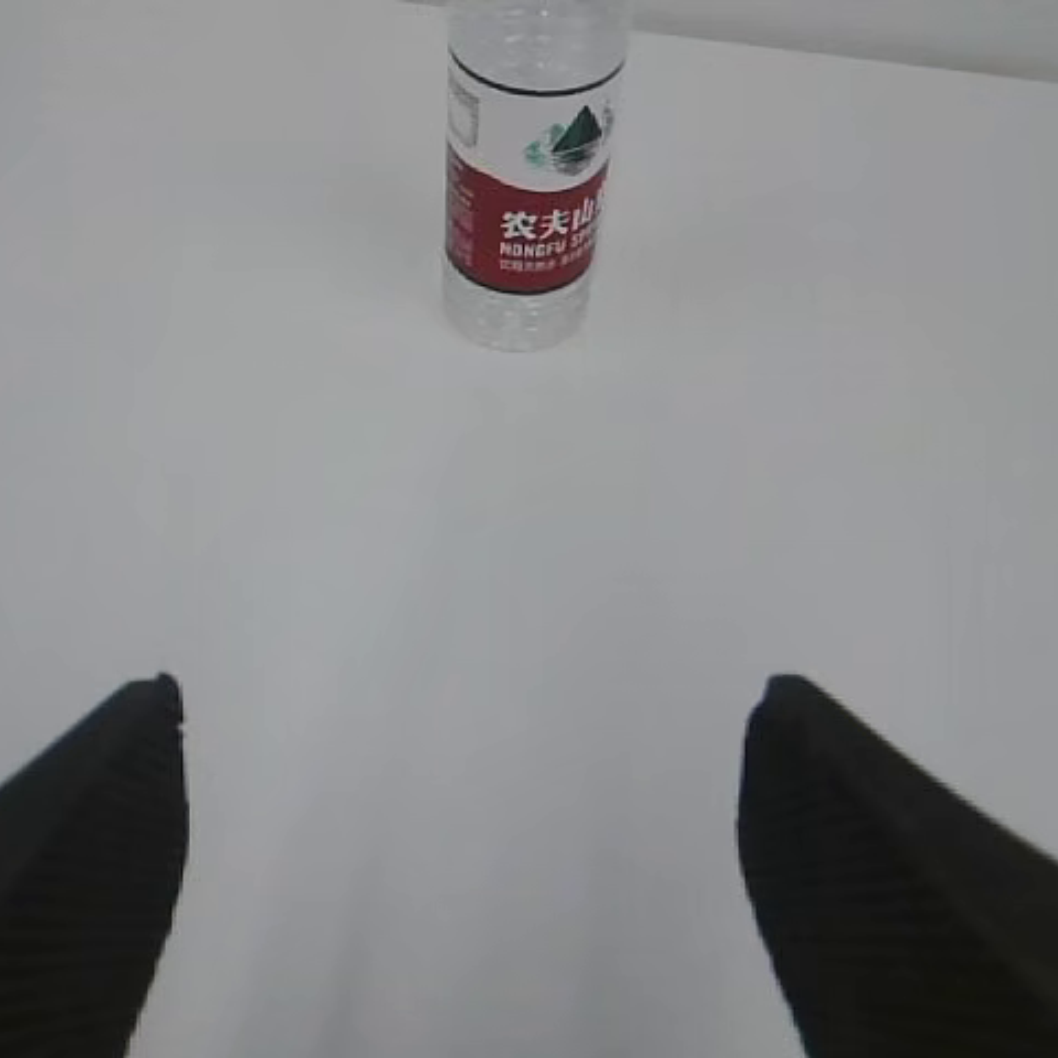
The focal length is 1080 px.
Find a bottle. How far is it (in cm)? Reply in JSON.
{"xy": [536, 65], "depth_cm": 35.6}
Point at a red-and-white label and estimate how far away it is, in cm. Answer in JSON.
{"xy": [532, 153], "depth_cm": 38.0}
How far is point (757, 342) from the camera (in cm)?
47.0
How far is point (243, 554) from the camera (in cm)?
39.4
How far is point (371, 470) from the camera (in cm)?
41.9
